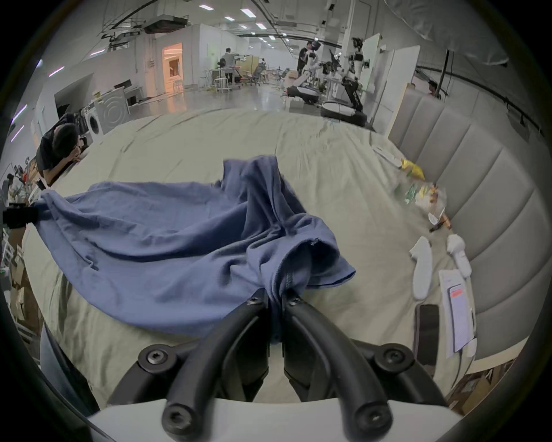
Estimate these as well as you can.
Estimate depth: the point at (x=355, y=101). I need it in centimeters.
About 181.9 cm from the camera.
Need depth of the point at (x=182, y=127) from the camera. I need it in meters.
Depth: 0.542 m.
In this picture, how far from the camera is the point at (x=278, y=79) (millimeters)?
Maybe 4468 mm.
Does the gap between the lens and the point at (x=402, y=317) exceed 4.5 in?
Yep.
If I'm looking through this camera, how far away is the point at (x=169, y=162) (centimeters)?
About 37.7 cm.
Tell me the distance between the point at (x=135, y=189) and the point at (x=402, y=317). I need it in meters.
About 0.576 m, straight-line.
